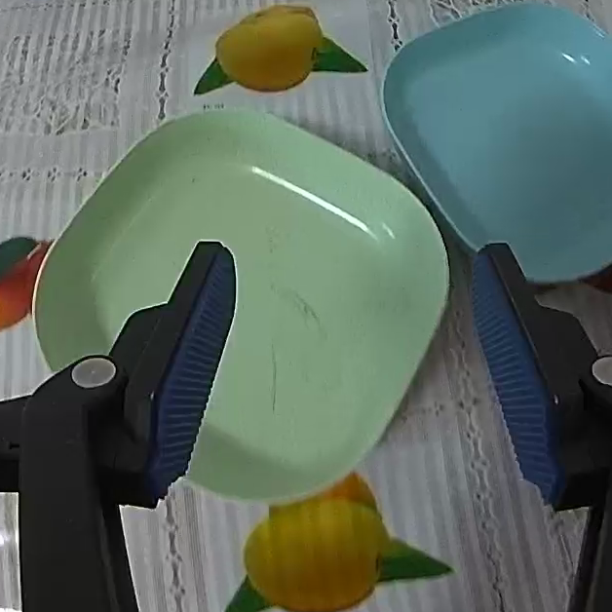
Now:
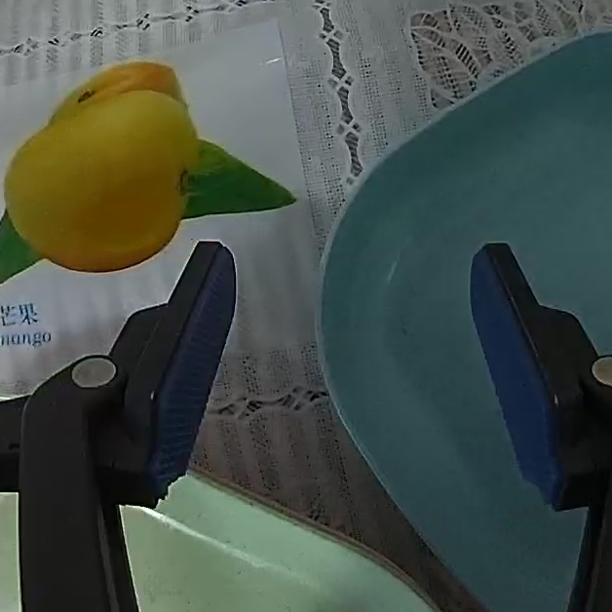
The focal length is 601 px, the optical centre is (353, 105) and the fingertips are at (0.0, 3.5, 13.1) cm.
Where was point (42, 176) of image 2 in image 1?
[238, 45]
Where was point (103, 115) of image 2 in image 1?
[272, 22]
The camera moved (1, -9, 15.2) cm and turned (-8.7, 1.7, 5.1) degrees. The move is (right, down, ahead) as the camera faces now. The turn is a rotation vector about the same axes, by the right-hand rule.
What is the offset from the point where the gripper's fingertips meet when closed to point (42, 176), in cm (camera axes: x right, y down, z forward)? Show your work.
Match in image 1: (238, 45)
Lens distortion: large, but it mostly cancels out here
Without the rotation = (238, 45) rotated by (8.7, -1.7, -5.1) degrees = (207, -38)
Shift in y = -38 - 176 = -214 px
Pixels from centre = -38 - 105 = -143 px
Depth = (focal length * move down - pixels from centre * move ahead) / shift = (601 * (-9) - (-143) * 15.2) / (-214) = (-5409 - (-2173.6)) / (-214) = -3235.4 / (-214) = 15.1 cm
Right of the camera ≈ -8.7 cm
Down from the camera ≈ 2.0 cm
From the fingertips = (right, down, depth) - fingertips = (-8.7, 2.0, 15.1) - (0.0, 3.5, 13.1) = (-8.7, -1.5, 2.0) cm
Would closing now pinch that exact spot? no
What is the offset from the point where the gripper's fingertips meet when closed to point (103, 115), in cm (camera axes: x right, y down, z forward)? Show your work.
Match in image 1: (272, 22)
Lens distortion: large, but it mostly cancels out here
Without the rotation = (272, 22) rotated by (8.7, -1.7, -5.1) degrees = (239, -65)
Shift in y = -65 - 115 = -180 px
Pixels from centre = -65 - 105 = -170 px
Depth = (focal length * move down - pixels from centre * move ahead) / shift = (601 * (-9) - (-170) * 15.2) / (-180) = (-5409 - (-2584)) / (-180) = -2825 / (-180) = 15.7 cm
Right of the camera ≈ -6.9 cm
Down from the camera ≈ 0.3 cm
From the fingertips = (right, down, depth) - fingertips = (-6.9, 0.3, 15.7) - (0.0, 3.5, 13.1) = (-6.9, -3.2, 2.6) cm
Would closing now pinch that exact spot? no
